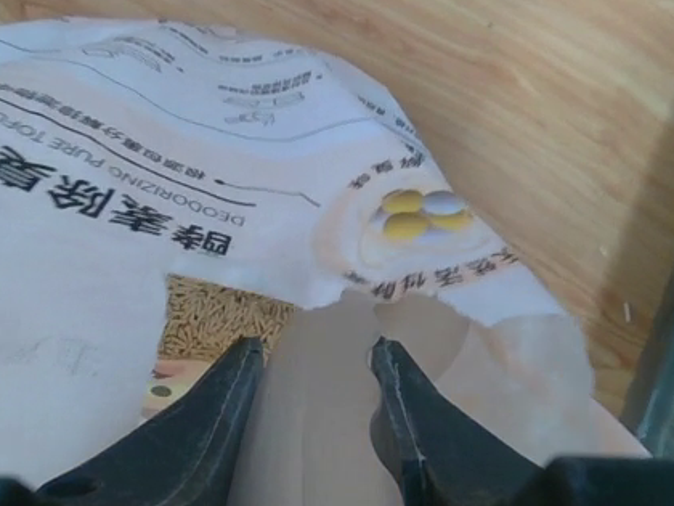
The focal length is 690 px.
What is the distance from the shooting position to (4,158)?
136mm

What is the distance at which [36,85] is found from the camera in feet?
0.517

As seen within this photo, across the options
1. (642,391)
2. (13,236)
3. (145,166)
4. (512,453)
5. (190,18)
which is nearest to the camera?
(512,453)

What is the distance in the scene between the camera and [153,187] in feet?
0.505

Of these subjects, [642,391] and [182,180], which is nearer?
[182,180]

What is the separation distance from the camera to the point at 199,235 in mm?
152

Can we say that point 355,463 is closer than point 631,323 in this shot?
Yes

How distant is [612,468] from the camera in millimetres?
35

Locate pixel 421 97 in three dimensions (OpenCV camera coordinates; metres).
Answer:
(0.039, -0.073, 0.329)

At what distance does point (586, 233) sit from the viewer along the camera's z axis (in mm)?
331

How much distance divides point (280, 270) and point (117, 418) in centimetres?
5.3

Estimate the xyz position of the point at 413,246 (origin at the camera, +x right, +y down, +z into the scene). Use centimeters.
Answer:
(1.8, -0.1, 17.0)

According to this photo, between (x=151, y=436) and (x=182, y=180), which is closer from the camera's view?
(x=151, y=436)

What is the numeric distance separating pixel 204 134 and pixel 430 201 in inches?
2.42

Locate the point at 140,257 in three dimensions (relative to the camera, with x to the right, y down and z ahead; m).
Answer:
(-0.040, 0.001, 0.140)

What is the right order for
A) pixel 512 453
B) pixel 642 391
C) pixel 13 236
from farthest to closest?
pixel 642 391 > pixel 13 236 > pixel 512 453

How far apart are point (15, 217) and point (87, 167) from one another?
0.86 inches

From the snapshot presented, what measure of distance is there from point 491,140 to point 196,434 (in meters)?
0.266

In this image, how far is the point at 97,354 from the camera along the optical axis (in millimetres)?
122

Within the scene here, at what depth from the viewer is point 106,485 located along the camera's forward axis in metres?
0.072

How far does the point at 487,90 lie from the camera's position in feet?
1.072

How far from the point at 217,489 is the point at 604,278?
28.6 cm
